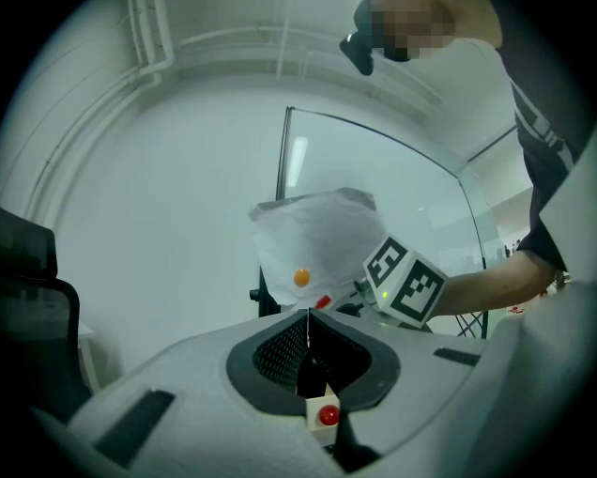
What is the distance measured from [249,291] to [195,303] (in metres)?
0.12

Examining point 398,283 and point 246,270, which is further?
point 246,270

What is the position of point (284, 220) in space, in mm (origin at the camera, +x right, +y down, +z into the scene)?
(-28, -38, 288)

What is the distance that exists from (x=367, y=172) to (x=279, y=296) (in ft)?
1.38

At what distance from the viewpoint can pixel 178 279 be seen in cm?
24.3

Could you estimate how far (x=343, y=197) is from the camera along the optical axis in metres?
0.32

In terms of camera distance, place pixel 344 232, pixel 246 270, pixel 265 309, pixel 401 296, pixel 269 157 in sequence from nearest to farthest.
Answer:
pixel 401 296
pixel 265 309
pixel 246 270
pixel 344 232
pixel 269 157

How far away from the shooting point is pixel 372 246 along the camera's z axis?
1.011 feet

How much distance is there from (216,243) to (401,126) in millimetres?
1077

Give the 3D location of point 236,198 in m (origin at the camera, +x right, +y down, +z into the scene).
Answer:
(-0.143, -0.093, 0.306)

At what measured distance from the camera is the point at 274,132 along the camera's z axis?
0.38 m

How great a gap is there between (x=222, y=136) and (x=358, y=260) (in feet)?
1.71

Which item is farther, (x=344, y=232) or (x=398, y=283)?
(x=344, y=232)

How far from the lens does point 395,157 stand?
0.46 metres

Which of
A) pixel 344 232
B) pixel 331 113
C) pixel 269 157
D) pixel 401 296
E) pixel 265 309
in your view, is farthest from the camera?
pixel 331 113

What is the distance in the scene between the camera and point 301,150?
36.5cm

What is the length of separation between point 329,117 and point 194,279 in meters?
0.68

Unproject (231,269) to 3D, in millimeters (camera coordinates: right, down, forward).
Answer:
(-135, 60, 268)

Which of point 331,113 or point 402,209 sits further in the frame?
point 331,113

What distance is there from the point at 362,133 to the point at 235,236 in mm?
589

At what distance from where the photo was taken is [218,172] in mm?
319

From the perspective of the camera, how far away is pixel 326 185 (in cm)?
34.1

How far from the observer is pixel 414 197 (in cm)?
40.8
